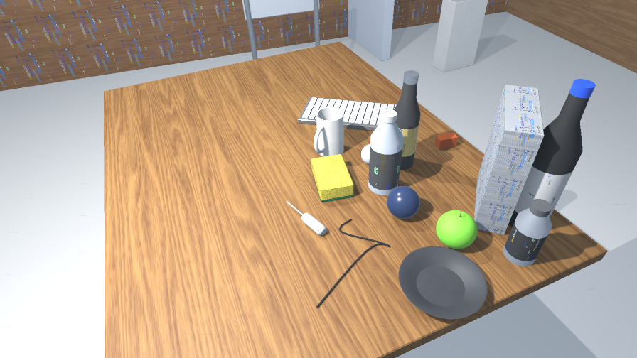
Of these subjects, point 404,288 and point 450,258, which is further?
point 450,258

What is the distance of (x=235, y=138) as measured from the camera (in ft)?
3.456

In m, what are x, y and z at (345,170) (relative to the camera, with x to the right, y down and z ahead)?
(0.060, -0.020, 0.872)

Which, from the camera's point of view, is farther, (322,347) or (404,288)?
(404,288)

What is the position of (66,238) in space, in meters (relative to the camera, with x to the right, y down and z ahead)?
(-1.224, 0.288, 1.890)

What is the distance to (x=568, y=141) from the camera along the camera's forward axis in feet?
2.072

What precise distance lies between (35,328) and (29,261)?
0.399 meters

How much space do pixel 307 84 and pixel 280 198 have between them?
537mm

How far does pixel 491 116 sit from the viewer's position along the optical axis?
99.92 inches

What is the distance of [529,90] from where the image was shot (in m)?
0.713

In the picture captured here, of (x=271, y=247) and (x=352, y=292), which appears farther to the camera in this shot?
(x=271, y=247)

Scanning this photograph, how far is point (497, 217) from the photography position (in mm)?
739

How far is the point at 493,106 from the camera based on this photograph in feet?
8.626

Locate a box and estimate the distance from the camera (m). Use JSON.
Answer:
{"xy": [508, 157], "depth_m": 0.651}

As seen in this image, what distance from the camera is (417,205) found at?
771 millimetres

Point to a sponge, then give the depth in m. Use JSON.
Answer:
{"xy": [332, 178], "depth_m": 0.852}

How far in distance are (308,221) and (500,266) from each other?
0.368m

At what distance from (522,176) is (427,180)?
247mm

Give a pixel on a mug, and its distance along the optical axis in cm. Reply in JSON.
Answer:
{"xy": [329, 131], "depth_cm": 92.0}

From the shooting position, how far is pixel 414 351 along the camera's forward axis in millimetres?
1399
